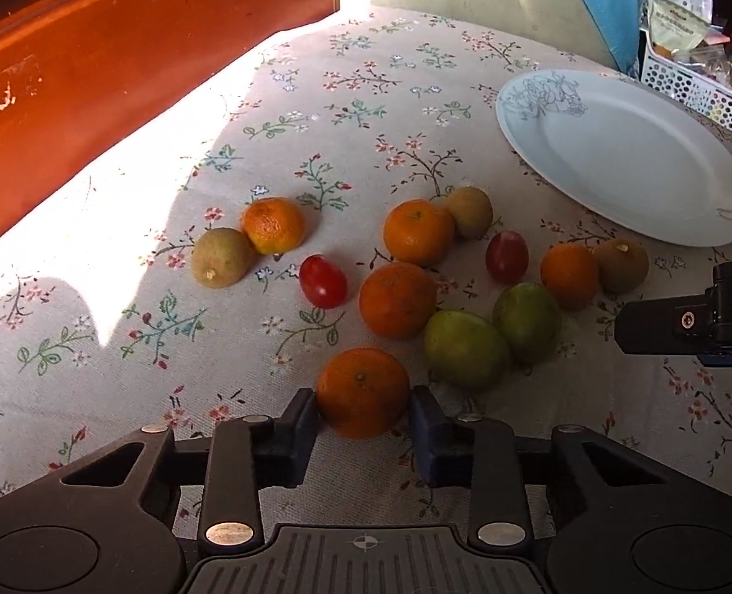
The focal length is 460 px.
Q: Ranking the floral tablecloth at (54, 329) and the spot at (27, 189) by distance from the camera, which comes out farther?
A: Measured from the camera, the farther of the floral tablecloth at (54, 329) and the spot at (27, 189) is the spot at (27, 189).
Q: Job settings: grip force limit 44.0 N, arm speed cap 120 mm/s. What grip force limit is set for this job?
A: The grip force limit is set to 44.0 N.
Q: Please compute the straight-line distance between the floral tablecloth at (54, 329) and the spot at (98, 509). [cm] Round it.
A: The distance separating the floral tablecloth at (54, 329) and the spot at (98, 509) is roughly 17 centimeters.
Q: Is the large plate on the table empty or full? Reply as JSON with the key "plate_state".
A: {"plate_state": "empty"}
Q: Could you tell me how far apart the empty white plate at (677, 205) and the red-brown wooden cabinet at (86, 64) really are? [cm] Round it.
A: The distance from the empty white plate at (677, 205) to the red-brown wooden cabinet at (86, 64) is 41 centimeters.
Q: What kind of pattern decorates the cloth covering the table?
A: The cloth has a pattern of small flowers and leafy sprigs.
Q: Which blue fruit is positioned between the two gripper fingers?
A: The fruit between the gripper fingers is orange, not blue.
